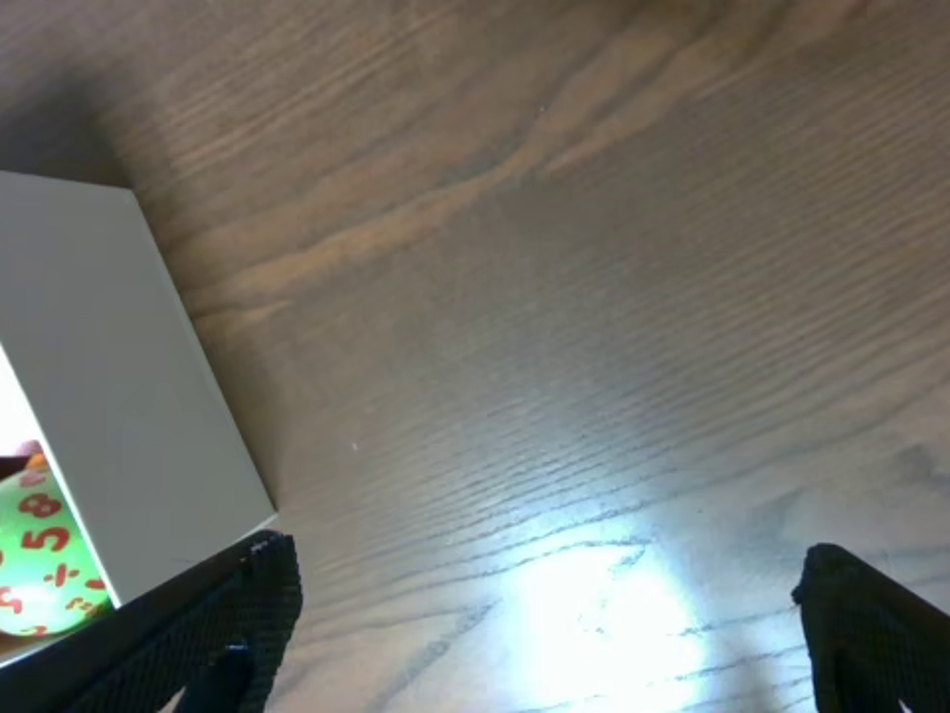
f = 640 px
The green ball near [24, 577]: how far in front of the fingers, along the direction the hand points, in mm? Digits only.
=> 112
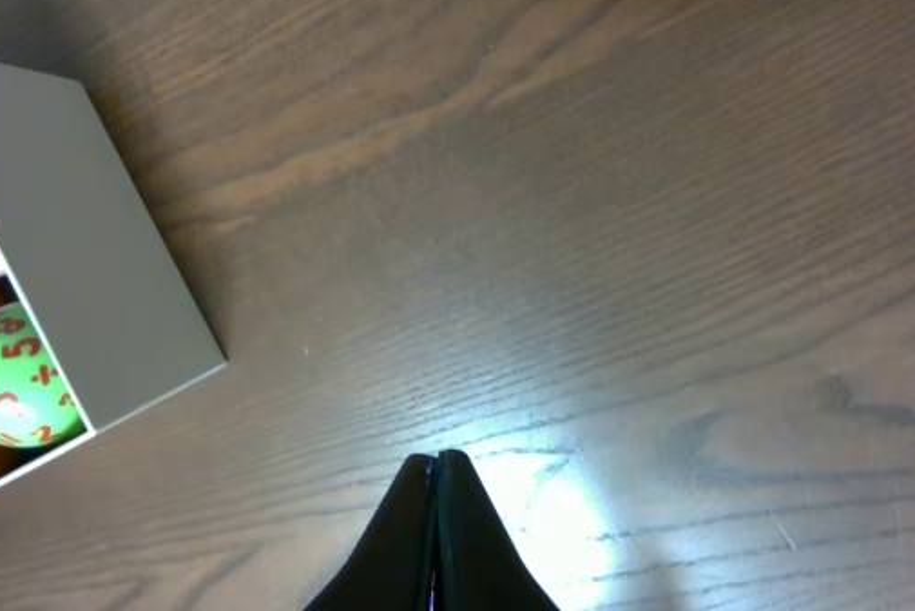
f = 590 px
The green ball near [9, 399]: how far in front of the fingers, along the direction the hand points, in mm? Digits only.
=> 143
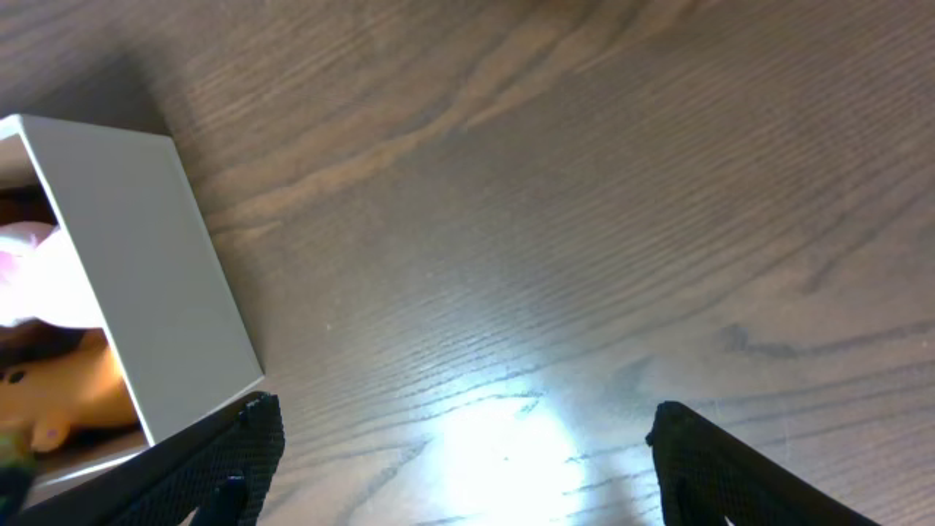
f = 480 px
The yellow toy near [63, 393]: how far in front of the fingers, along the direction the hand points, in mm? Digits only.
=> 159
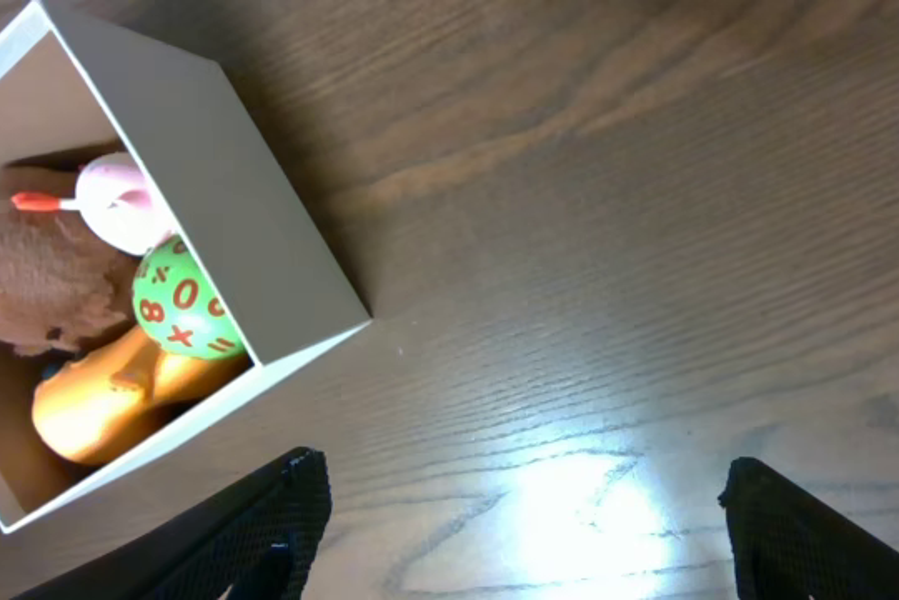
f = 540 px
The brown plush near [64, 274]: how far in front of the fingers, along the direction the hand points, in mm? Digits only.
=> 198
